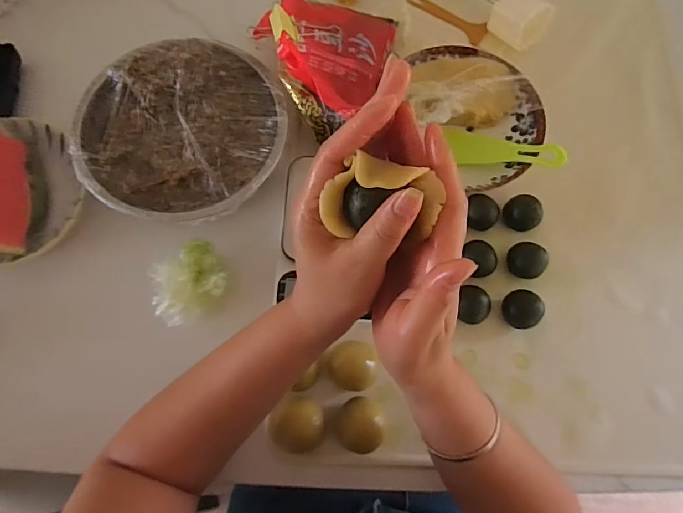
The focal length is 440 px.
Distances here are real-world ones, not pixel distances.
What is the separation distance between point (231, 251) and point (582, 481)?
419 mm

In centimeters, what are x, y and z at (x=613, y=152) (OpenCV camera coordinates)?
(32.4, -12.4, 52.5)

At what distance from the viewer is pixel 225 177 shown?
1.492ft

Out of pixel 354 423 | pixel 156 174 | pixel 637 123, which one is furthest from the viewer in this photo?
pixel 637 123

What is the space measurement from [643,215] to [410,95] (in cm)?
29.6

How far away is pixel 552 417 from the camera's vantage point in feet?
1.423

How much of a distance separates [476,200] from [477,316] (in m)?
0.127

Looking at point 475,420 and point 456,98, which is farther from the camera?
point 456,98

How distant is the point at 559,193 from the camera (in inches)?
19.81

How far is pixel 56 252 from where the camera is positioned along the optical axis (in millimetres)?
466

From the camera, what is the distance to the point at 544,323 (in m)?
0.458

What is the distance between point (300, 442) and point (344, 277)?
0.225m

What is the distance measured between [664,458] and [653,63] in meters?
0.473

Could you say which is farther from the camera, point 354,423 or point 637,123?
point 637,123

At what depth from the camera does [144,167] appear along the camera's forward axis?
0.472 metres

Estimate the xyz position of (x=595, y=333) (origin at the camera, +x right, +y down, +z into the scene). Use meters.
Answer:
(0.262, 0.079, 0.456)

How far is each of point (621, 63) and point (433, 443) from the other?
54.0cm

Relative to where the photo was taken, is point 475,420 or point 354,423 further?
point 354,423

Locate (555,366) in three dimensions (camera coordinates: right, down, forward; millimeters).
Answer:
(218, 112, 448)

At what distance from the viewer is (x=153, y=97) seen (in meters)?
0.457

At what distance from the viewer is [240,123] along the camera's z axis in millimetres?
475

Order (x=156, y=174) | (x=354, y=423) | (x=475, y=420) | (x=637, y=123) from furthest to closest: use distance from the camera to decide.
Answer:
1. (x=637, y=123)
2. (x=156, y=174)
3. (x=354, y=423)
4. (x=475, y=420)

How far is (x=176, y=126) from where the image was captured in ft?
1.534
